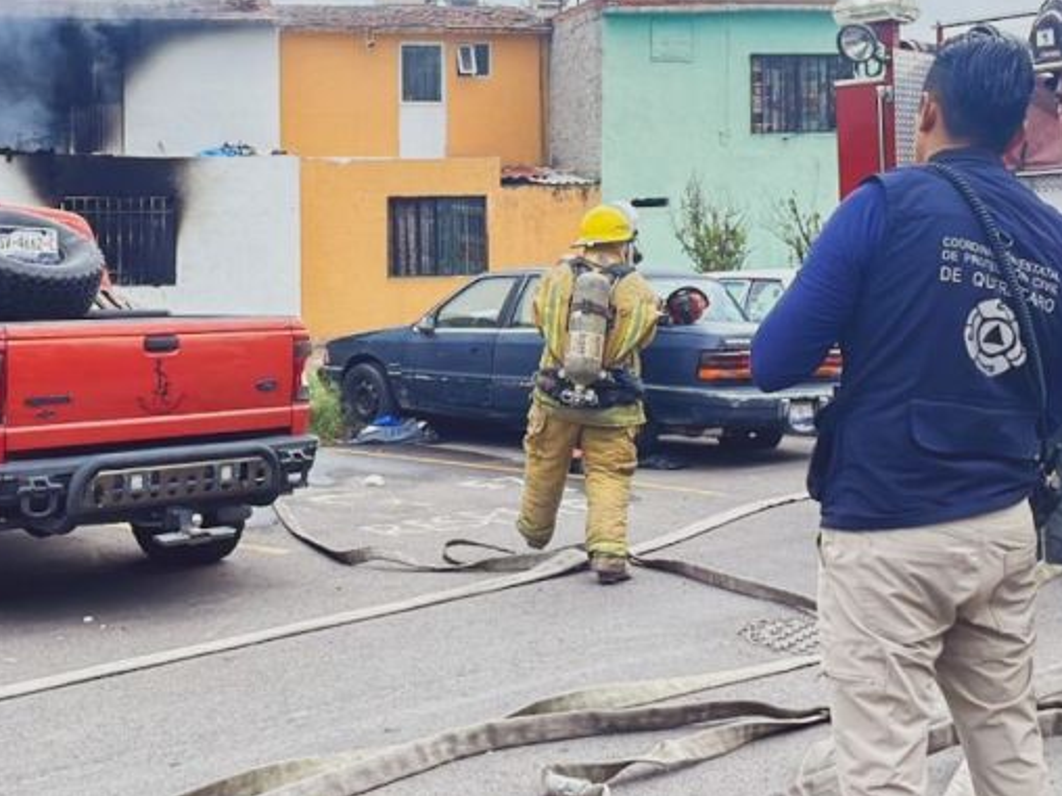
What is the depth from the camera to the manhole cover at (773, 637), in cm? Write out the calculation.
Opposite edges: (738, 634), (818, 634)
Physical span parallel to the image plane ≈ 30.8 cm
Span in pixels = 818 - 738 = 80 px
Focal length ≈ 1480 px
Distance = focal length · physical span / span in pixels = 1480 · 30.8 / 80 = 569.8 cm
